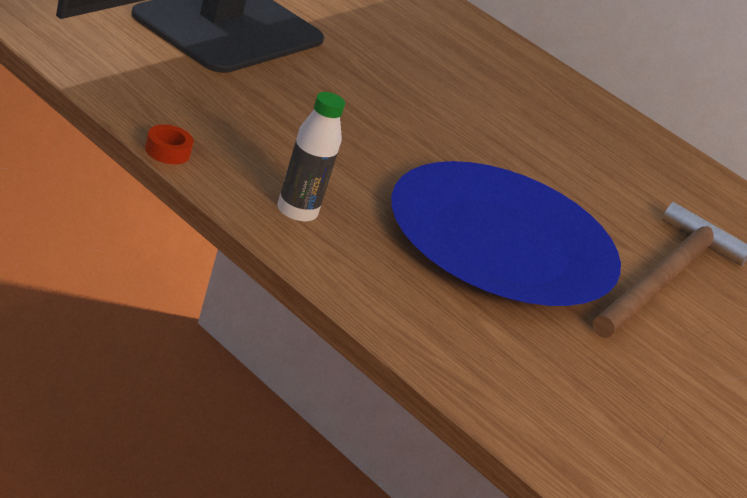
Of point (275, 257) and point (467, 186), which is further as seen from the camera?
point (467, 186)

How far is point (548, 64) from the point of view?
6.467 feet

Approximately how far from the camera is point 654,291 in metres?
1.50

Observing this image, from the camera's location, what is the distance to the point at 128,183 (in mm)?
3056

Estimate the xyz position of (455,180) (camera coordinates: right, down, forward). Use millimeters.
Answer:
(96, -79, 1594)

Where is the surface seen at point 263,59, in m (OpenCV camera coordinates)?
(-0.138, -0.238, 1.718)

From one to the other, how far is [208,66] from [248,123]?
12.0 cm

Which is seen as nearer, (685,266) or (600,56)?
(685,266)

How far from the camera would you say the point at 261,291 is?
2569 mm

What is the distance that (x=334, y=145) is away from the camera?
1.41 metres

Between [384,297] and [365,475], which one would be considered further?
[365,475]

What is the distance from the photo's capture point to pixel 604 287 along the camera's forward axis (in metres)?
1.48

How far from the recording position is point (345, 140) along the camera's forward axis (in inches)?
63.89

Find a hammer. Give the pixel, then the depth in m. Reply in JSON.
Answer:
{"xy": [671, 266], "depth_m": 1.548}

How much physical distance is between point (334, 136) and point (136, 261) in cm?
150.0

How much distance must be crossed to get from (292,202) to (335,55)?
412 mm

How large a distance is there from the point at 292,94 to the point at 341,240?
302mm

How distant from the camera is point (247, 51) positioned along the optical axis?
1.71 metres
